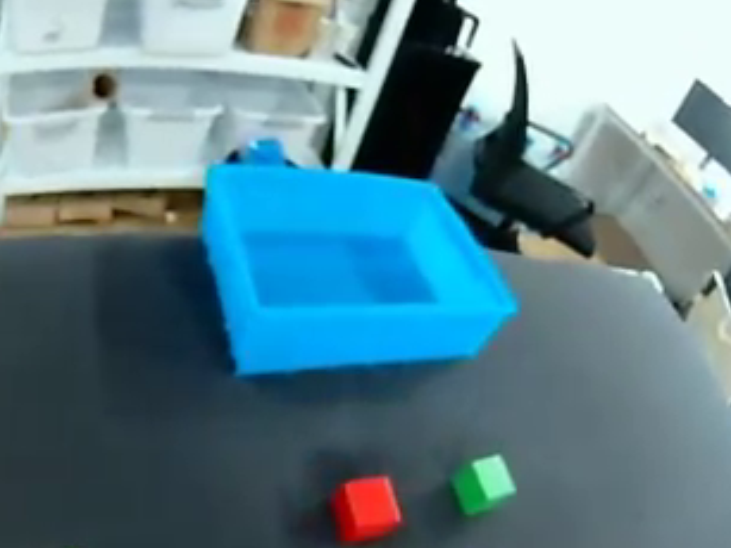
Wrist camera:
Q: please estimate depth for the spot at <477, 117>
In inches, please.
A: roughly 84.3 in
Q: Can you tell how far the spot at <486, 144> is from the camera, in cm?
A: roughly 175.6 cm
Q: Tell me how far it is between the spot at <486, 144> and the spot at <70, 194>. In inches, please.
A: roughly 56.1 in
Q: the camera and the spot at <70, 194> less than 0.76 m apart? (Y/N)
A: N
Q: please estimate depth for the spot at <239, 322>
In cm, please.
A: roughly 32.7 cm
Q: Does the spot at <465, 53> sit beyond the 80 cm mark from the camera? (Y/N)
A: Y
